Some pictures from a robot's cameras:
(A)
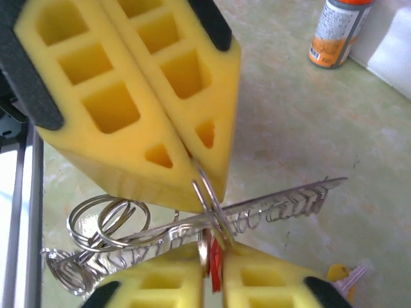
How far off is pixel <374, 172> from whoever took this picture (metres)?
0.267 metres
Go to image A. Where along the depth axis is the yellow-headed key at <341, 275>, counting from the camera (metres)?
0.213 metres
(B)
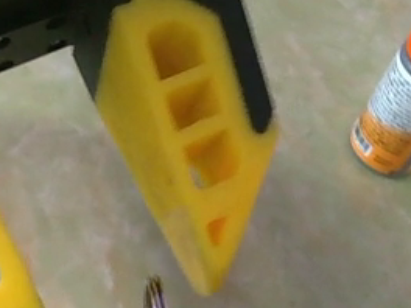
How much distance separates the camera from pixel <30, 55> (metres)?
0.160 metres
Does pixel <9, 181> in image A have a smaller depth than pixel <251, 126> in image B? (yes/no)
no
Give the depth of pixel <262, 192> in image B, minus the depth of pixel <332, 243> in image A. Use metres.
0.173 metres
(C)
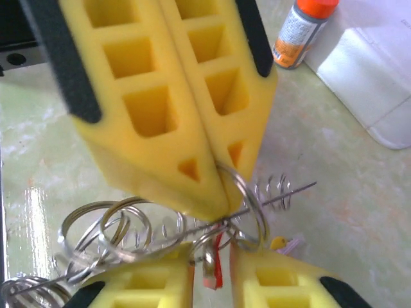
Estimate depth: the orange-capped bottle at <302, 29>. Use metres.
0.341 metres
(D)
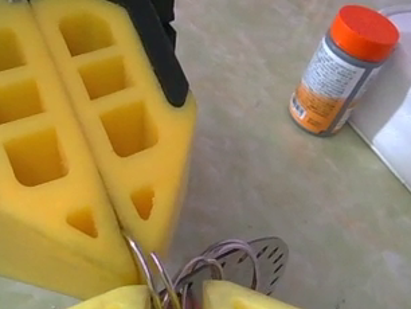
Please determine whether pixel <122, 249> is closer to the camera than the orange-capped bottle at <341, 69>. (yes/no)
yes
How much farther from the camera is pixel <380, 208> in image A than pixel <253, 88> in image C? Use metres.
0.182 metres
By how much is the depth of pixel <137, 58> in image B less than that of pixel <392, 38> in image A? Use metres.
0.185 metres
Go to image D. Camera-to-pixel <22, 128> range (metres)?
0.097 metres
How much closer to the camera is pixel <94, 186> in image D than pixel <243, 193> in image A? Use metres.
0.162 metres
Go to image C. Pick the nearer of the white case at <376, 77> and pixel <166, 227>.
pixel <166, 227>
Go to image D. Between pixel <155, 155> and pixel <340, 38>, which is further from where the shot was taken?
pixel <340, 38>
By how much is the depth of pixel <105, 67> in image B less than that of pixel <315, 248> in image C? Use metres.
0.134 metres
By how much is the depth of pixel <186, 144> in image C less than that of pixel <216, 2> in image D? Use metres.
0.527 metres
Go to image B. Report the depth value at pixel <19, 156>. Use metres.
0.379 metres
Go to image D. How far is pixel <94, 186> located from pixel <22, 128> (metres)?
0.018 metres
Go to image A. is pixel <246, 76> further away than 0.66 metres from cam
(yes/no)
no
